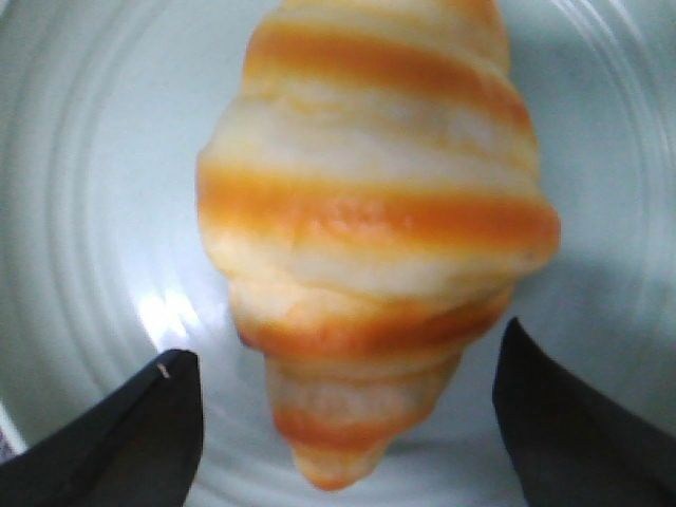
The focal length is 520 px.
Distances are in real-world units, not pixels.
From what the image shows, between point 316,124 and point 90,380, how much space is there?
0.093 metres

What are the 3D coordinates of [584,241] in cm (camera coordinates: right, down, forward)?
(7.0, 0.0, 14.7)

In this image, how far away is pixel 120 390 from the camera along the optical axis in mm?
94

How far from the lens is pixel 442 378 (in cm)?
12.3

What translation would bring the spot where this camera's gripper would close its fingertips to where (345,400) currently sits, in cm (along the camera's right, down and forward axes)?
(0.0, 0.4, 0.1)

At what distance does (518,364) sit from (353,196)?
0.046m

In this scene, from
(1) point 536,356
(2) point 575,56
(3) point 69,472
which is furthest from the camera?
(2) point 575,56

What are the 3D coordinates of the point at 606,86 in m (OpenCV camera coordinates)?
(0.074, -0.042, 0.143)

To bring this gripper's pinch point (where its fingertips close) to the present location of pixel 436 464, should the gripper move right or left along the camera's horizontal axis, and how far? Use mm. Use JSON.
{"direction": "right", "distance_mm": 25}

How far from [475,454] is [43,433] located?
11.0 centimetres

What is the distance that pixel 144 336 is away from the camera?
14.7 centimetres

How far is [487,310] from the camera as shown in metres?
0.116

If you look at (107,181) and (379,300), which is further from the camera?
(107,181)

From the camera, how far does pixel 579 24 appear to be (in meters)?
0.142

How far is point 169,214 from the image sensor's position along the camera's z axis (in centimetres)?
14.9

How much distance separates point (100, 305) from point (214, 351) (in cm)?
3.4

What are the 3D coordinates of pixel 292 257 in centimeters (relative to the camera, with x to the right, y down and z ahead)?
(-0.9, 0.3, 10.9)

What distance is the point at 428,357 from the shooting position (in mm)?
115

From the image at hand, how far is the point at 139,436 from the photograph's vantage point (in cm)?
8.7

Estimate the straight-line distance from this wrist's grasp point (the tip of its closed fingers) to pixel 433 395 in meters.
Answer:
0.022

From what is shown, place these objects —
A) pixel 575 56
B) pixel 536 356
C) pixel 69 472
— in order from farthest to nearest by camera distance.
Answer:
1. pixel 575 56
2. pixel 536 356
3. pixel 69 472

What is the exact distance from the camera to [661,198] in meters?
0.141

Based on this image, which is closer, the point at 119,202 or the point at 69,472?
the point at 69,472

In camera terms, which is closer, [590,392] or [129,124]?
[590,392]

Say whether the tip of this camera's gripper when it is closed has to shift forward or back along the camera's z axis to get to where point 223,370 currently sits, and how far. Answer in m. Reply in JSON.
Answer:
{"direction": "forward", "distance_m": 0.032}

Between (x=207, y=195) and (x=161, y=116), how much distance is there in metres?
0.044
